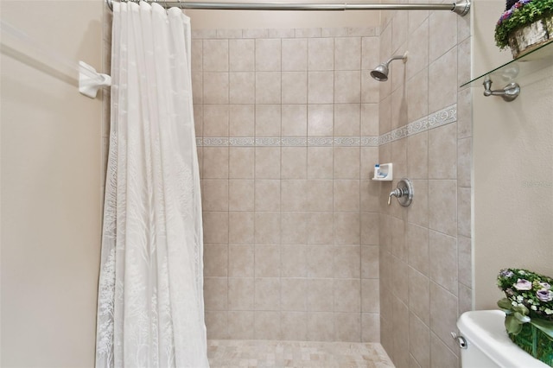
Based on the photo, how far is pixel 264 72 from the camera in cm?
176

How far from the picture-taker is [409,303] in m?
1.35

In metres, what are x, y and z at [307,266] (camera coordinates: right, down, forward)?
(0.22, 0.60, 1.77)

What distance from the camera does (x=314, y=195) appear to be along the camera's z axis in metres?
1.78

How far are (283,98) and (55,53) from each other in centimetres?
126

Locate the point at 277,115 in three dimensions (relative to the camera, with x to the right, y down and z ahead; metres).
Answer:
(0.01, -0.50, 1.77)

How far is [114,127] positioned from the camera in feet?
3.24

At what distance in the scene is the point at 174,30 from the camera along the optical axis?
101cm

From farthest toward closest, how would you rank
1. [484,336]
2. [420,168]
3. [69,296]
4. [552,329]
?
[420,168] → [69,296] → [484,336] → [552,329]

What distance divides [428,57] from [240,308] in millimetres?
1918

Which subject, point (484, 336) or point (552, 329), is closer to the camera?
point (552, 329)

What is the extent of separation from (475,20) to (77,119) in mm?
1531

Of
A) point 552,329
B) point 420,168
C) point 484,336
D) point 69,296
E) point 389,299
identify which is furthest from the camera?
point 389,299

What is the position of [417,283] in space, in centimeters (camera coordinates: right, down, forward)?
(73, 52, 127)

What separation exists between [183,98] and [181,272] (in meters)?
0.70

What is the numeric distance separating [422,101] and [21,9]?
157cm

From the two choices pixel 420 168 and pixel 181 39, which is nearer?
pixel 181 39

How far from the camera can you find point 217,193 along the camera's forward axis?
179 centimetres

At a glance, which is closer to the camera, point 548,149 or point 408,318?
point 548,149

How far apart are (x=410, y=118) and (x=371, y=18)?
36.3 inches

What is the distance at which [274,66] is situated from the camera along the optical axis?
1764 millimetres

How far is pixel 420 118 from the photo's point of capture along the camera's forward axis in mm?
1247

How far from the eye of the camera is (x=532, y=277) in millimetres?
605
